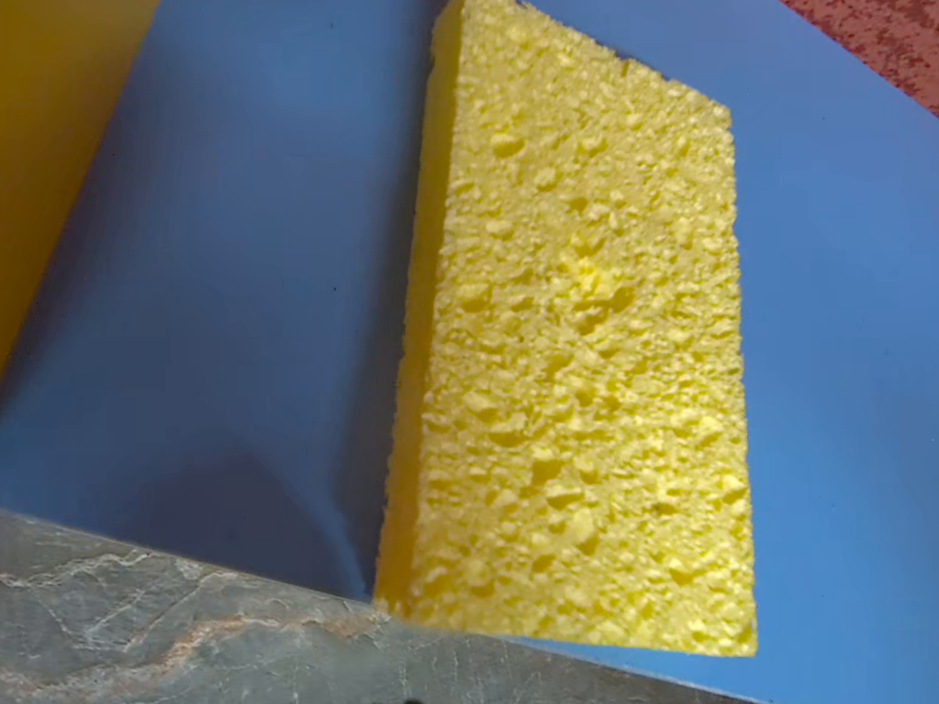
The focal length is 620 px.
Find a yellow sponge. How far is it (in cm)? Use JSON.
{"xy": [568, 477], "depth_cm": 11.2}
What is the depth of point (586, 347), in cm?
12.0
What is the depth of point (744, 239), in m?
0.168
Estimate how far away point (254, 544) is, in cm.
10.5
